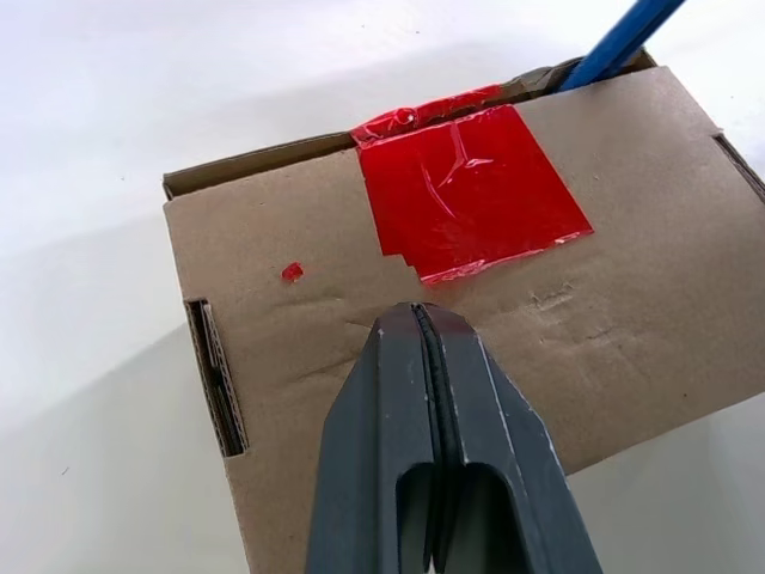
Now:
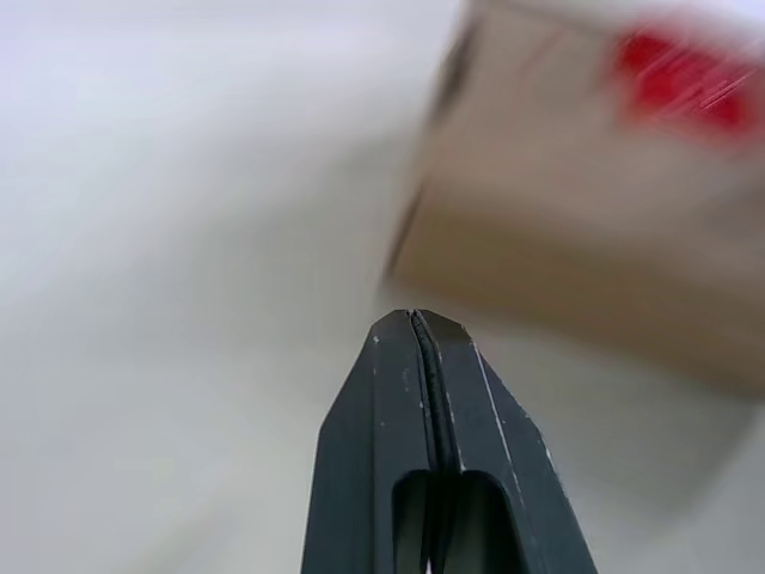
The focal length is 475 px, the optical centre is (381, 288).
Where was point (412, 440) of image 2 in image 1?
on the gripper
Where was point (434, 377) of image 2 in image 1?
on the gripper
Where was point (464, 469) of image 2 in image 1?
on the gripper
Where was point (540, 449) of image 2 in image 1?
on the gripper
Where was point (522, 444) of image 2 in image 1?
on the gripper
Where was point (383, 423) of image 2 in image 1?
on the gripper
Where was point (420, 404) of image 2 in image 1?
on the gripper
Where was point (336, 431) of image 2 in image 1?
on the gripper
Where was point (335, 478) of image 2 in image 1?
on the gripper
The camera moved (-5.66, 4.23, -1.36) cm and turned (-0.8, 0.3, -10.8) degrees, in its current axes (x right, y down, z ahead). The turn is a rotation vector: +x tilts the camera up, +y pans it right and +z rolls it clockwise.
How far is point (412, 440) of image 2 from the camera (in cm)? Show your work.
In image 1: it moves with the camera, so can't triangulate
Estimated depth ≈ 5.8 cm
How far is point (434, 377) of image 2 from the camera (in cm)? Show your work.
In image 1: it moves with the camera, so can't triangulate
Estimated depth ≈ 6.7 cm
